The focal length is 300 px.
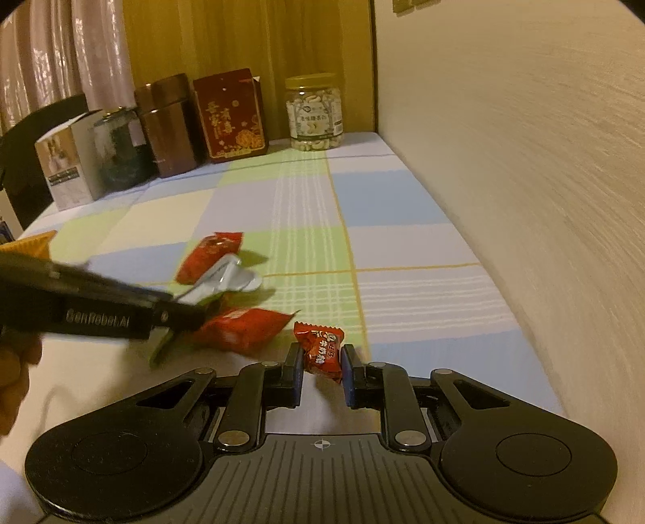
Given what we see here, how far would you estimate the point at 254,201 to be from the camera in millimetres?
382

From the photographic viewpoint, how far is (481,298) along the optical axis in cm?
22.1

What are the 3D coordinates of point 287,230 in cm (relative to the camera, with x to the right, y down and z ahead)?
(-3.6, -5.2, 31.9)

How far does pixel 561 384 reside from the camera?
0.145 meters

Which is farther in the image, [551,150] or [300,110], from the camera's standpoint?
[300,110]

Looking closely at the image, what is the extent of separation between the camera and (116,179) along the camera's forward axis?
49.2 cm

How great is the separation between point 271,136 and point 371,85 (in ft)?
0.782

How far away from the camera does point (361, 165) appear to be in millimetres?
447

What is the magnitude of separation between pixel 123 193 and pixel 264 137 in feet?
1.015

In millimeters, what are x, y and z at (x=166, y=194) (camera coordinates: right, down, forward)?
(-262, -143, 450)

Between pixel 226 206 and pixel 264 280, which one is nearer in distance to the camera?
pixel 264 280

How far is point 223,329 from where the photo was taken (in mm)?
188

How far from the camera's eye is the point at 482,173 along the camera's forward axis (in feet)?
0.778

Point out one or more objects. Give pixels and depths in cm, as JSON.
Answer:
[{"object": "small red candy", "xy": [320, 348], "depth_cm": 14.0}, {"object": "checked bench", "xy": [395, 193], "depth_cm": 36.6}]

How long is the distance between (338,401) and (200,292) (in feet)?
0.428

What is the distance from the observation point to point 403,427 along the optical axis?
0.198 ft

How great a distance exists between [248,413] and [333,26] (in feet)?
2.118
